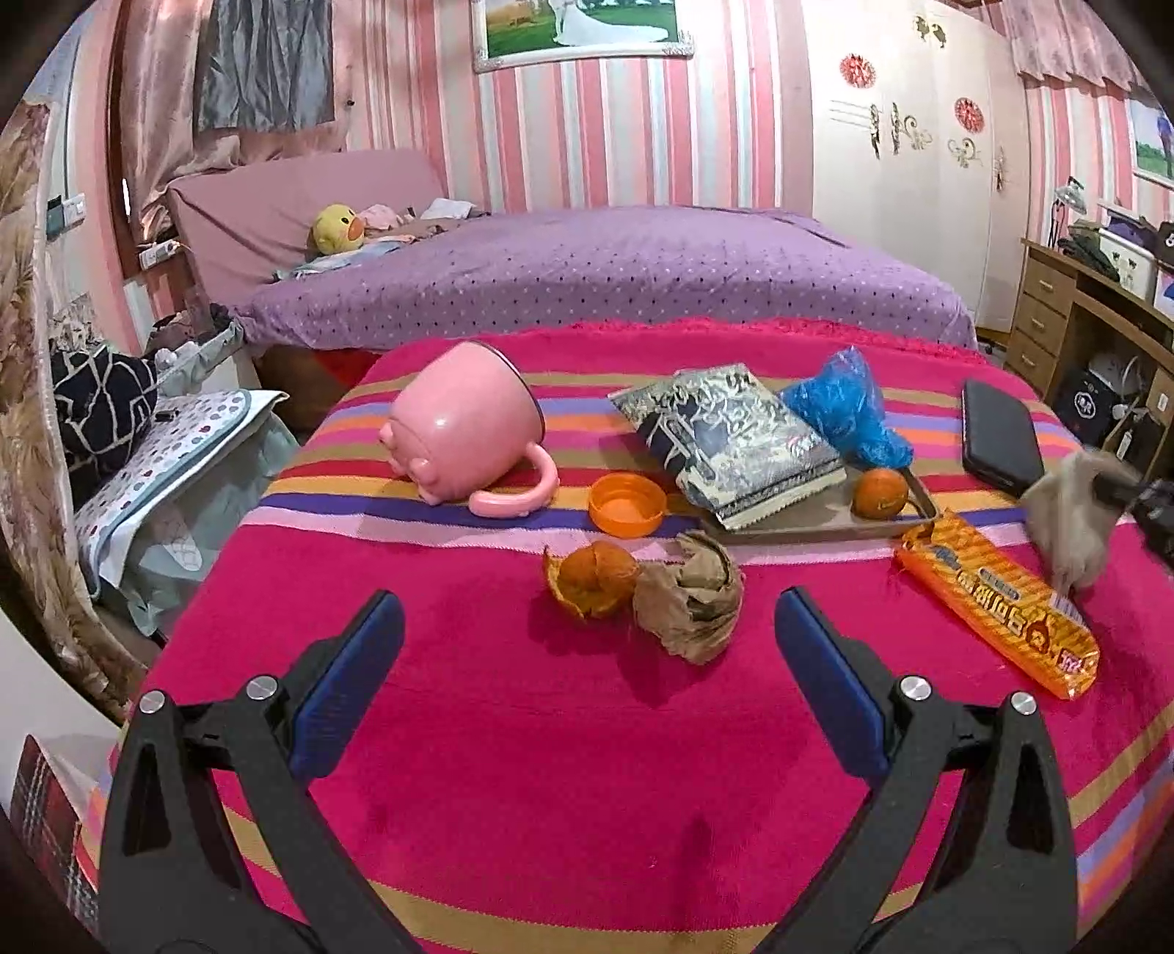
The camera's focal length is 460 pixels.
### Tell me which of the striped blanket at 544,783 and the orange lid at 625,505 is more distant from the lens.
the orange lid

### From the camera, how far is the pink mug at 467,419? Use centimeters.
22.4 cm

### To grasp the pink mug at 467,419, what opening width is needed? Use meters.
0.077 m

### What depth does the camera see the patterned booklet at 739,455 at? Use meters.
0.229 m

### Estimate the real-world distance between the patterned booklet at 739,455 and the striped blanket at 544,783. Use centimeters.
18.0 cm

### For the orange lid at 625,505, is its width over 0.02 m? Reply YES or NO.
YES

